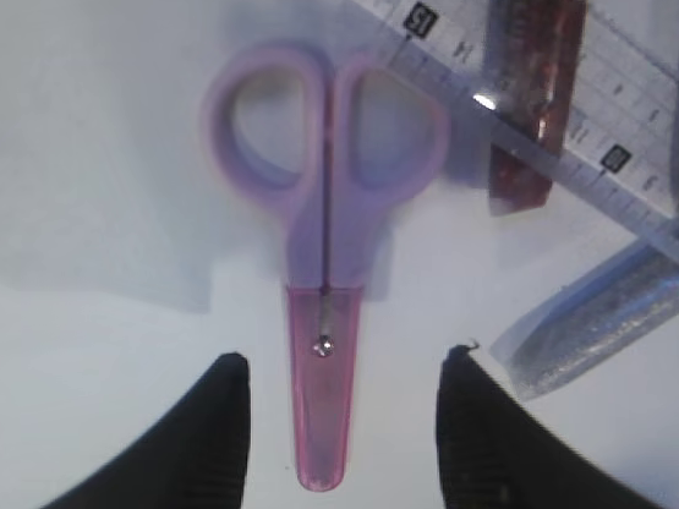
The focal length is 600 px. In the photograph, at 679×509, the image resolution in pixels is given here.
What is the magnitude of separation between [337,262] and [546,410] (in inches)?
3.15

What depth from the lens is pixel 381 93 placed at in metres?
0.13

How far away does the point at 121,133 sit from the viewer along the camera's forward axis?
0.13m

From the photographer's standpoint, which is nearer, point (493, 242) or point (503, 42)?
point (503, 42)

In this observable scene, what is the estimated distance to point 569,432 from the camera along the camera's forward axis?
0.18m

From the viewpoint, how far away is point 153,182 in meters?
0.13

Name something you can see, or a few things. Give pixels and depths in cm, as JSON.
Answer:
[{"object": "scissors", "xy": [323, 269], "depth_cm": 14.2}, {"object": "ruler", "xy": [529, 99], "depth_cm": 11.8}]

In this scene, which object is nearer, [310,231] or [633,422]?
[310,231]

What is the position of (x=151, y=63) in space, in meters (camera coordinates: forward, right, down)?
(0.120, -0.038, -0.039)

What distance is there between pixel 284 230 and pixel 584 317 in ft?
0.25

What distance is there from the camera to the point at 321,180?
0.13 meters

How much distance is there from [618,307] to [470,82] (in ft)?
0.23

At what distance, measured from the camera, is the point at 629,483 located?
0.19 meters

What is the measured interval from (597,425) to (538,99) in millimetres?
106

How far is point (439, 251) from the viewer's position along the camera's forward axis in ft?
0.48

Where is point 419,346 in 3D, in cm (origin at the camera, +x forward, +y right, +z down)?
(16.0, 2.1, 2.4)

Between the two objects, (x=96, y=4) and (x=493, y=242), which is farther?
(x=493, y=242)

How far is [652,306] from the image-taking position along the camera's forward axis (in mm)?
146
